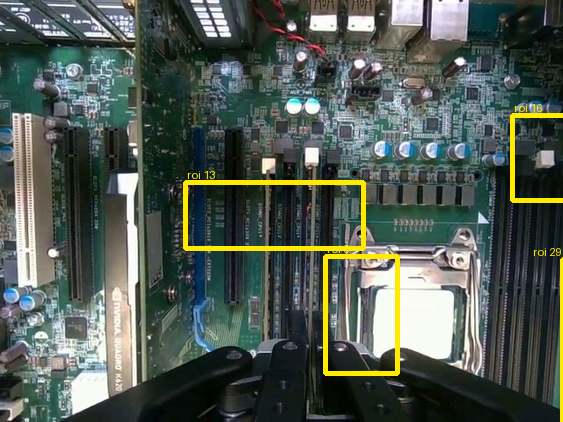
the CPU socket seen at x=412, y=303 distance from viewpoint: 18.2 centimeters
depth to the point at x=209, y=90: 18.0 centimeters
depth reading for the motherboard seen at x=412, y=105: 18.1 centimeters
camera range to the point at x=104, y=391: 18.3 centimeters
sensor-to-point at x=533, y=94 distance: 18.2 centimeters
